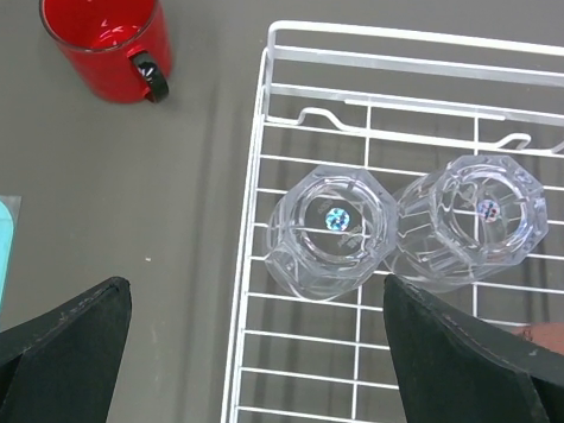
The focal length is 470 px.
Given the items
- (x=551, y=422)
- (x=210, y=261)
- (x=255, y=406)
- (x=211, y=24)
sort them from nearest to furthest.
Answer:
(x=551, y=422) → (x=255, y=406) → (x=210, y=261) → (x=211, y=24)

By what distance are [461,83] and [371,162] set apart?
11.5 centimetres

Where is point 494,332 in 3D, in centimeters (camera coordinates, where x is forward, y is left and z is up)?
(9.8, -4.4, -2.5)

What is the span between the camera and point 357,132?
399 millimetres

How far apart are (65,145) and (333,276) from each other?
10.84 inches

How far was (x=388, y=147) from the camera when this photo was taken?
40.9 centimetres

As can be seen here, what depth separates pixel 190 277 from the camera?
37.3 centimetres

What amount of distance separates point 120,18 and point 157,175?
0.145 m

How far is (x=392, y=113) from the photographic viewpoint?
0.414 meters

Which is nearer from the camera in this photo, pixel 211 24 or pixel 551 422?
pixel 551 422

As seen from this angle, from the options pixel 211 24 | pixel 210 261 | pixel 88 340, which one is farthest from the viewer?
pixel 211 24

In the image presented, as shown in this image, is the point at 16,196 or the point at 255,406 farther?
the point at 16,196

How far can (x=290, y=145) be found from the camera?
0.408 metres

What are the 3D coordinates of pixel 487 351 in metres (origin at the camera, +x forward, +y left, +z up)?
(0.087, -0.038, -0.026)

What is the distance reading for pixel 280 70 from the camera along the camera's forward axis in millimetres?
424

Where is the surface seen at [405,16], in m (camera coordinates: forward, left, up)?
(0.450, -0.116, 0.184)

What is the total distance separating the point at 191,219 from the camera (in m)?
0.386

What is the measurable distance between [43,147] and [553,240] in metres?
0.444

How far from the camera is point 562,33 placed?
1.487 feet

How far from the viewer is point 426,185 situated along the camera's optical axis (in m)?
0.284

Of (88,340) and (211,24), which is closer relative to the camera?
(88,340)

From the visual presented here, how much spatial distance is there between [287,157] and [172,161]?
3.92 inches

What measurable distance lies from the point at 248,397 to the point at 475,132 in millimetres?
290
